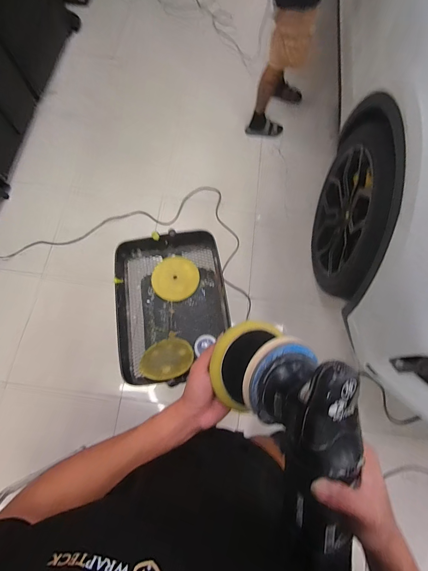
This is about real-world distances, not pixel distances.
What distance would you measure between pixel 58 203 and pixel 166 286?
4.555ft

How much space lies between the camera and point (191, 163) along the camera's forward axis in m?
1.900

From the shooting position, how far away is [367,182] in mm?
1168

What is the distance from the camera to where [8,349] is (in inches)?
63.75

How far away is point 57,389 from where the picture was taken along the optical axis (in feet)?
5.142

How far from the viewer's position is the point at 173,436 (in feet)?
1.371

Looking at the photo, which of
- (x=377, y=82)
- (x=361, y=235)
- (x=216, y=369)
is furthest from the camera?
(x=377, y=82)

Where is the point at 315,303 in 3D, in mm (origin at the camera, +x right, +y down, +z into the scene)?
(566, 101, 1571)

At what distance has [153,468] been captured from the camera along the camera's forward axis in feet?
1.678

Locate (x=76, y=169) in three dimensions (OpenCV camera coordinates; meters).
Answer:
(-0.908, -0.767, 1.866)

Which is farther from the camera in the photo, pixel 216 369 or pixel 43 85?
pixel 43 85

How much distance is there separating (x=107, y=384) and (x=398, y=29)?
84.25 inches

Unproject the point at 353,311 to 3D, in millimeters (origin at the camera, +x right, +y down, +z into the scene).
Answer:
(565, 105, 1138)

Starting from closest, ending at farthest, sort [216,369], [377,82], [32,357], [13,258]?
[216,369] → [377,82] → [32,357] → [13,258]

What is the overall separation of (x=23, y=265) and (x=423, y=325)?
2.033 meters

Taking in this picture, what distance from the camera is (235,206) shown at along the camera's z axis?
181.2cm

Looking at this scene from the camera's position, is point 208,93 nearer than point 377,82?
No

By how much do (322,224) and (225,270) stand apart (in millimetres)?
609

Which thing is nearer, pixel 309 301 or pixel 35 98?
pixel 309 301

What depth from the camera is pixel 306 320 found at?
1574 mm

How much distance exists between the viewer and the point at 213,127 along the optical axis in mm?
2034

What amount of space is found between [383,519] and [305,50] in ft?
6.220

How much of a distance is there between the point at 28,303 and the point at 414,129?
6.430 ft
